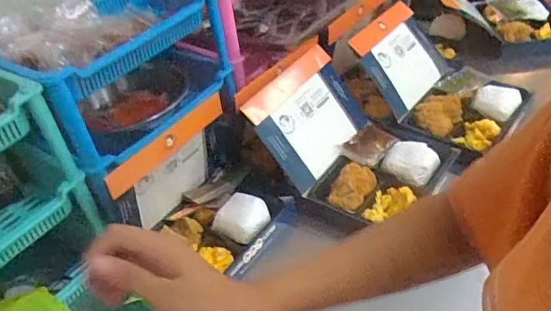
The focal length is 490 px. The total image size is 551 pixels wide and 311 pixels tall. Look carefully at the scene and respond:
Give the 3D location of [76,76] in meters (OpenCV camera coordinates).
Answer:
(-0.240, -0.095, 0.585)

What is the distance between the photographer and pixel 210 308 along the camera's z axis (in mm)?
359

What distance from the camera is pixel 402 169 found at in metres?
0.792

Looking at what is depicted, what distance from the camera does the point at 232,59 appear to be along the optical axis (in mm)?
828

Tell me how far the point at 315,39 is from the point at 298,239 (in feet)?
1.167

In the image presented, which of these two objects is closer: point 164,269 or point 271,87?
point 164,269

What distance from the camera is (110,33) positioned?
2.091 feet

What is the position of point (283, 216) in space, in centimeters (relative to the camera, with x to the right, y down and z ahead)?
(1.3, 9.4, 75.2)

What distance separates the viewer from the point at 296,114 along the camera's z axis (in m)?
0.801

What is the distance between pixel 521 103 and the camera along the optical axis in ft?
2.961

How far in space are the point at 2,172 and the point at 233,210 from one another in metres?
0.330

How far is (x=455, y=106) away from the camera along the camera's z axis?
2.934 ft

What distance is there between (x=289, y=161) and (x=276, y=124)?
6.2 centimetres

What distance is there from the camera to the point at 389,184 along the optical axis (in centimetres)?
77.7

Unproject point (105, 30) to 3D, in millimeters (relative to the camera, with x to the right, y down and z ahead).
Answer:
(-223, -163, 637)

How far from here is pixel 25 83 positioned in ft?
1.819

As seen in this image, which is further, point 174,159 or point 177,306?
point 174,159

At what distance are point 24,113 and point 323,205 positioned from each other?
17.06 inches

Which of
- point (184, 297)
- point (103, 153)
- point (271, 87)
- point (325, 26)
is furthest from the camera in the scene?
point (325, 26)

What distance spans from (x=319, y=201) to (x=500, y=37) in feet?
2.237

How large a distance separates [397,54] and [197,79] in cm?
38.9

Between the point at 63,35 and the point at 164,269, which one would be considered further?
the point at 63,35

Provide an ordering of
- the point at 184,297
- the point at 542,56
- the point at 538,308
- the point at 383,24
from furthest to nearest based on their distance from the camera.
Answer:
the point at 542,56 > the point at 383,24 > the point at 184,297 > the point at 538,308
